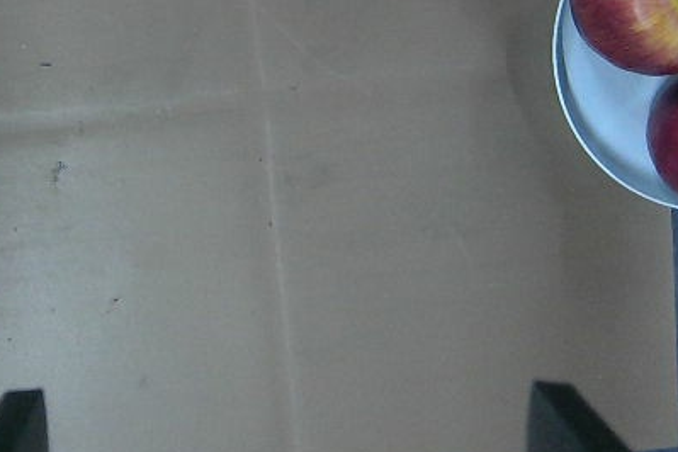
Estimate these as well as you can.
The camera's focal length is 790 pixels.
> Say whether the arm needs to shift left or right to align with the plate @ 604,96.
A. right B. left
A. right
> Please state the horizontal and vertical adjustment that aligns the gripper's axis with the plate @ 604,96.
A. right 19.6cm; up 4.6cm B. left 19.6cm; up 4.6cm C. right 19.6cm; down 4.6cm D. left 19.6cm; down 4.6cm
A. right 19.6cm; up 4.6cm
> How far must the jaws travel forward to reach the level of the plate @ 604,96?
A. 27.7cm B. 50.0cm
A. 27.7cm
